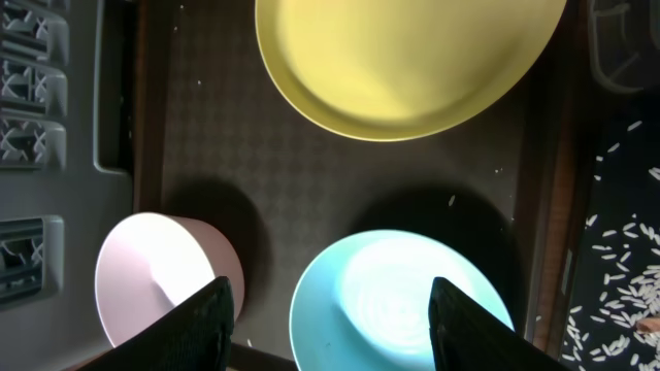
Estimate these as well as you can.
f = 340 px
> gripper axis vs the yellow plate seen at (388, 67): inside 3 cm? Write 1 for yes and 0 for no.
0
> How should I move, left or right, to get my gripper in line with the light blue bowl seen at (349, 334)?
Right, judging by the image.
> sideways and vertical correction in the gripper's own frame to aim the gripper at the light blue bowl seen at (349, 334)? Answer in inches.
Shift 0.6 in right and 4.5 in down.
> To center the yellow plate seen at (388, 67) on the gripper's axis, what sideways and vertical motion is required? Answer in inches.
Move 1.5 in right and 2.0 in up.
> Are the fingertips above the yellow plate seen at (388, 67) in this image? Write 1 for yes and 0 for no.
0.
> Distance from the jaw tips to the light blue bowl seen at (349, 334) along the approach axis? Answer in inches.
Still 3.6 in.
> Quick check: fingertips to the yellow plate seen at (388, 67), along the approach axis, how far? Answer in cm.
Roughly 15.6 cm.
